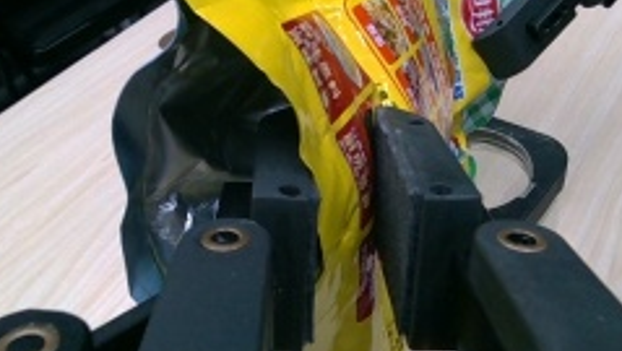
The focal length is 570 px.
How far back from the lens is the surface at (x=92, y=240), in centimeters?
39.5 cm
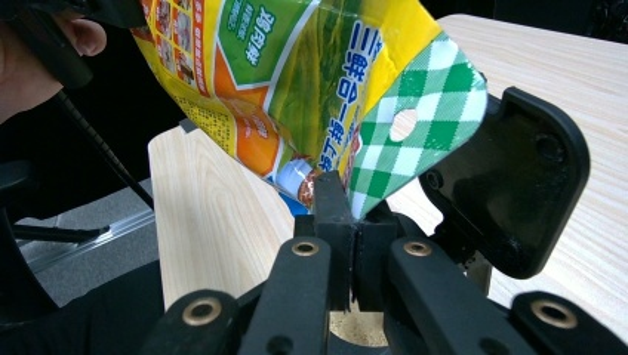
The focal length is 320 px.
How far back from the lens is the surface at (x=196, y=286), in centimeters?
26.7 cm
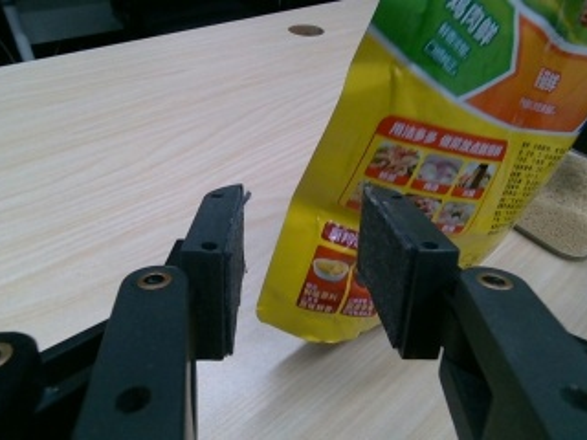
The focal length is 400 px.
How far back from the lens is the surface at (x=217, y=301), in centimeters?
7.7 cm
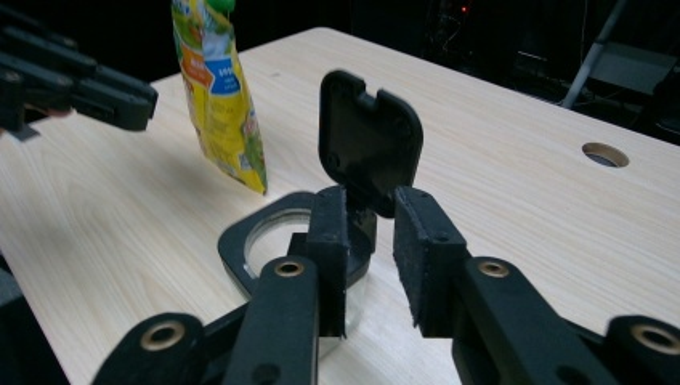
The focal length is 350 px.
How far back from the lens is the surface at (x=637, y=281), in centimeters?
28.4 cm
